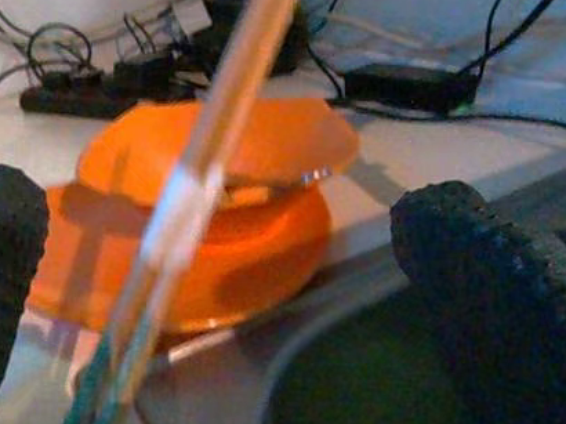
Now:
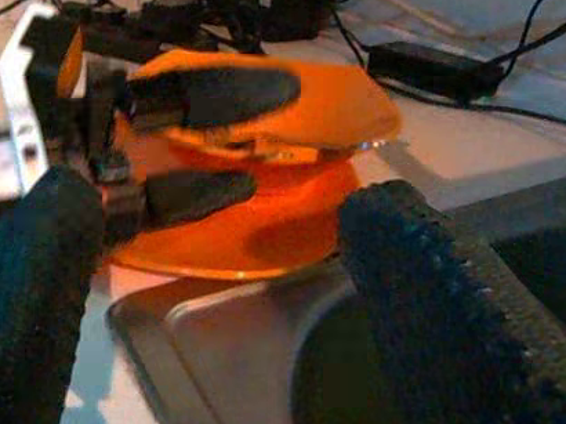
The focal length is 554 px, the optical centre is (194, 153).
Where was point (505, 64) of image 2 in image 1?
[476, 71]
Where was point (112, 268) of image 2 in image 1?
[82, 333]
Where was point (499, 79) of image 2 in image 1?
[473, 87]
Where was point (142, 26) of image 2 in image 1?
[118, 86]
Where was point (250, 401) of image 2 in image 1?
out of view
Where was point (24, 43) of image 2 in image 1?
moved
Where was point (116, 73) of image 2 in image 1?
moved
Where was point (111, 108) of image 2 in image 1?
moved
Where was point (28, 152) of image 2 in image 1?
out of view
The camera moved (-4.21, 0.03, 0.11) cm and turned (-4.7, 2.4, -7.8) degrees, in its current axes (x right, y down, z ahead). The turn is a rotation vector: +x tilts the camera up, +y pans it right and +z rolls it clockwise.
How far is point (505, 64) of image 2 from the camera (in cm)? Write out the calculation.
In image 1: (476, 71)
Lens distortion: small
Corrected for the turn = (476, 71) rotated by (4.7, -2.4, 7.8) degrees = (462, 64)
Shift in x = 462 − 505 = -43 px
Pixels from centre = 462 − 194 = 268 px
Depth = (focal length × move right − pixels from centre × move ahead) / shift = (554 × (-4.21) − 268 × 0.11) / (-43) = (-2332.34 − 29.48) / (-43) = -2361.82 / (-43) = 54.9 cm
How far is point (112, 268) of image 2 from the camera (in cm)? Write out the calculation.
In image 1: (82, 333)
Lens distortion: small
Corrected for the turn = (82, 333) rotated by (4.7, -2.4, 7.8) degrees = (40, 268)
Shift in x = 40 − 112 = -72 px
Pixels from centre = 40 − 194 = -154 px
Depth = (focal length × move right − pixels from centre × move ahead) / shift = (554 × (-4.21) − (-154) × 0.11) / (-72) = (-2332.34 − (-16.94)) / (-72) = -2315.4 / (-72) = 32.2 cm
